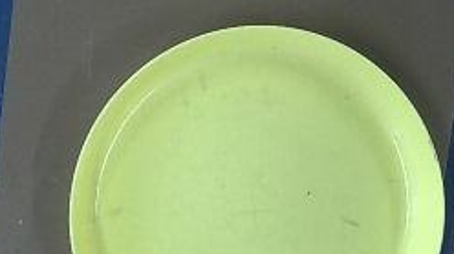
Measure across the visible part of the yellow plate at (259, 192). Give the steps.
Actual size ≈ 18.5 cm
Edges: (70, 213), (442, 213)
Size in the image = 442 - 70 = 372 px
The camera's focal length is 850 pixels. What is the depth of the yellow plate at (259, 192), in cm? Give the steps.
Depth = focal length × actual size / size in the image = 850 × 18.5 / 372 = 42.3 cm
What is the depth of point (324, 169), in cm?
42.8
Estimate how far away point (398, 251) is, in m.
0.433
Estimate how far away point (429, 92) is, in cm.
43.3
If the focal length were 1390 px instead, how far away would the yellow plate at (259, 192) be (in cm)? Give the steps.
Depth = focal length × actual size / size in the image = 1390 × 18.5 / 372 = 69.1 cm
